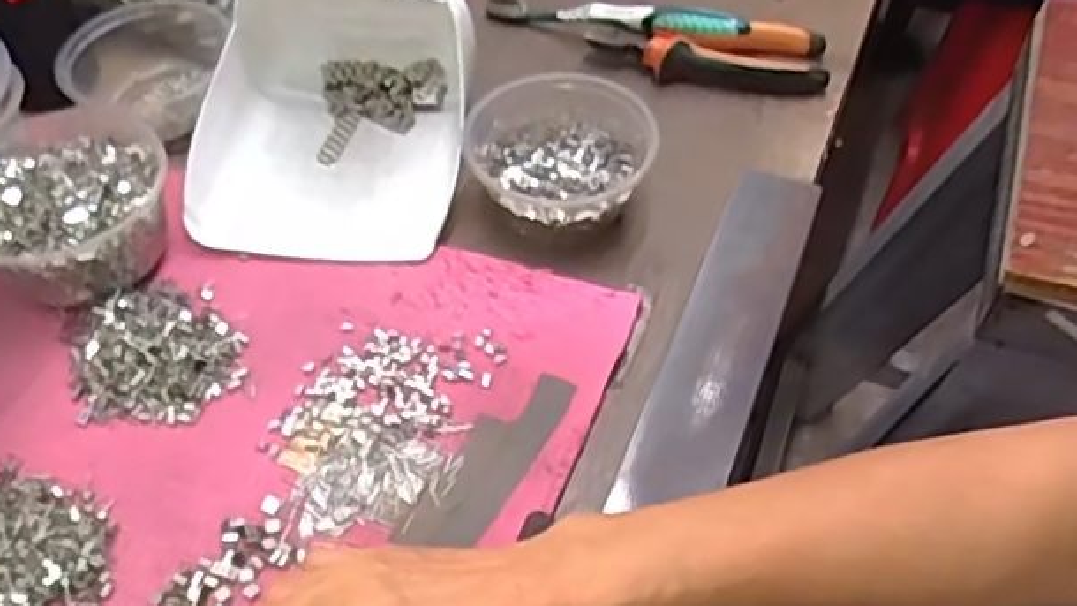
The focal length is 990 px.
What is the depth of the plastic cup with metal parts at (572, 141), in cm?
56.8
